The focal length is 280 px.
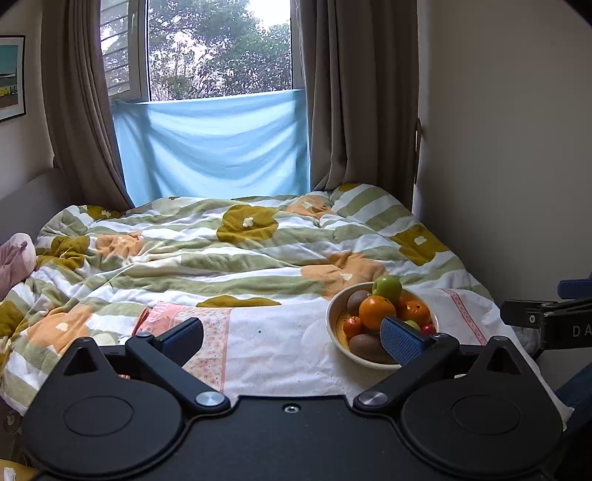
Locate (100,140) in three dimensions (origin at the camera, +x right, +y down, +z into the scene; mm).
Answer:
(-1057, -643, 1156)

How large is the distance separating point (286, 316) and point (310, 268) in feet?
1.319

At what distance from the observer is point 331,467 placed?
0.041 m

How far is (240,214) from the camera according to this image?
1141 mm

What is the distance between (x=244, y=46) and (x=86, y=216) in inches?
49.87

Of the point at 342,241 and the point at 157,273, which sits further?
the point at 342,241

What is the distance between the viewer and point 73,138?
1086 mm

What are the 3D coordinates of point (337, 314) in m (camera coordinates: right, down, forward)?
(0.082, 0.101, 0.476)

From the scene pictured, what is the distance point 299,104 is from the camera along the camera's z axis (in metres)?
1.382

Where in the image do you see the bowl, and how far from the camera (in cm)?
(331,315), 45.4 cm

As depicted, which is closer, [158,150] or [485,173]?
[485,173]

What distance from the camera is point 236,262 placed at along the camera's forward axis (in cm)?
93.5

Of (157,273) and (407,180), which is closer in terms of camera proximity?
(157,273)

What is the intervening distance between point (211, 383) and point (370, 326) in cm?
25.5

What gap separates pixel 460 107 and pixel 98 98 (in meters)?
1.834

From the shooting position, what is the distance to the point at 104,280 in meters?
0.874

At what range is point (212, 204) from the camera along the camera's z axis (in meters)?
1.221

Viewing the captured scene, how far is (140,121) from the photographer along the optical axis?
1.306 metres
